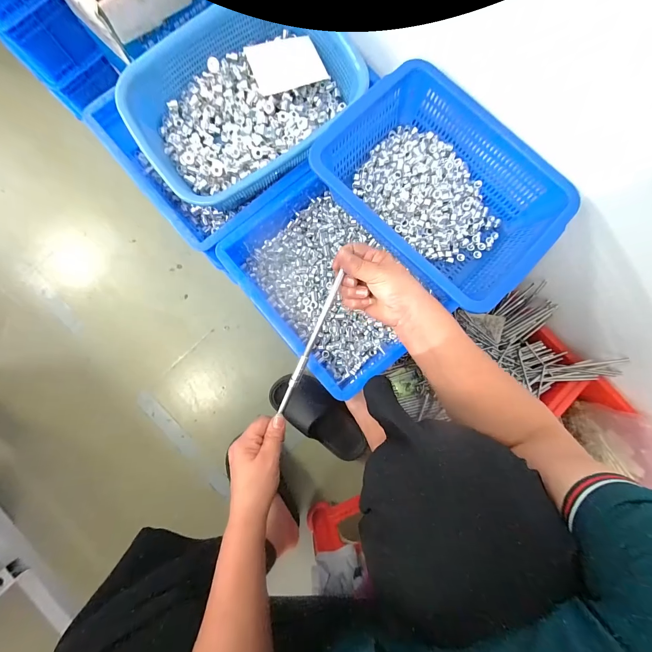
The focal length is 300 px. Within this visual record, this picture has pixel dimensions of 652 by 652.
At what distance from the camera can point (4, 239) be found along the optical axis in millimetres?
780

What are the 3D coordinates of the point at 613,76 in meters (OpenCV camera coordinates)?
(0.417, -0.361, 0.430)

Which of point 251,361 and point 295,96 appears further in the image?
point 251,361

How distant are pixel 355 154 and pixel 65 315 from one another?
2.636 feet

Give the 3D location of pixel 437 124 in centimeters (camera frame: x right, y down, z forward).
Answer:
(16.9, -30.7, 45.1)

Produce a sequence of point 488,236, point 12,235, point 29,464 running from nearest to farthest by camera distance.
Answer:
point 488,236 < point 29,464 < point 12,235

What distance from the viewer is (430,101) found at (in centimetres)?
43.4

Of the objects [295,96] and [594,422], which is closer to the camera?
[295,96]

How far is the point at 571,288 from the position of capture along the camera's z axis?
53.2 cm

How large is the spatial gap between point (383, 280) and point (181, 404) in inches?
24.68

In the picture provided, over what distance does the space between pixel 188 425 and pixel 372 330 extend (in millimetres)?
532

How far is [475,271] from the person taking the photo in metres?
0.453

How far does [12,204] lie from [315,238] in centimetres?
86.9

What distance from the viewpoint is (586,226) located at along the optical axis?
1.484 feet

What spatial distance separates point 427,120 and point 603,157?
279 millimetres

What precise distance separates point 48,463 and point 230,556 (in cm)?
67.5

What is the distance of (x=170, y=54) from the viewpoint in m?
0.457

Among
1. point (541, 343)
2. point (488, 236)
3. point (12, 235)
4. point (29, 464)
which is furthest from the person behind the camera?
point (12, 235)

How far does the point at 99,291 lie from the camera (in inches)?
30.55

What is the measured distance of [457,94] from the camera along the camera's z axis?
0.410 meters

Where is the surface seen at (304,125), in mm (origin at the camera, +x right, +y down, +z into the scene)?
(-35, -324, 479)

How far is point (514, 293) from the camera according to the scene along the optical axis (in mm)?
603
